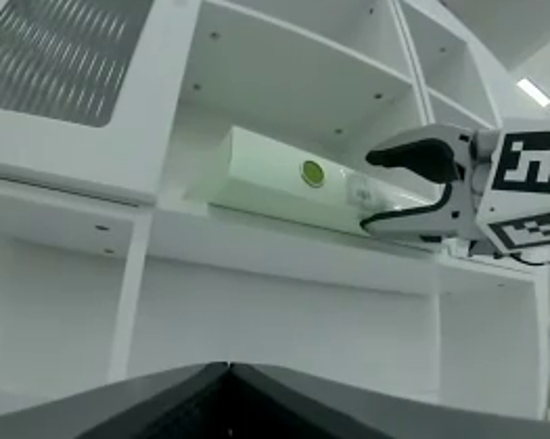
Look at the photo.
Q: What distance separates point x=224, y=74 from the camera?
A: About 52.1 cm.
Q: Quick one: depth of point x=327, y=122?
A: About 64.6 cm.
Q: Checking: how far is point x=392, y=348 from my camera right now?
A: About 64.8 cm.
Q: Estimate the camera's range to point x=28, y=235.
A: About 36.1 cm.
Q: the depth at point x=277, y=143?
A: About 29.5 cm.
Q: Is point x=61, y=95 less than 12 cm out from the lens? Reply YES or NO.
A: NO.
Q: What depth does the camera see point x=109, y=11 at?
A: About 30.4 cm.
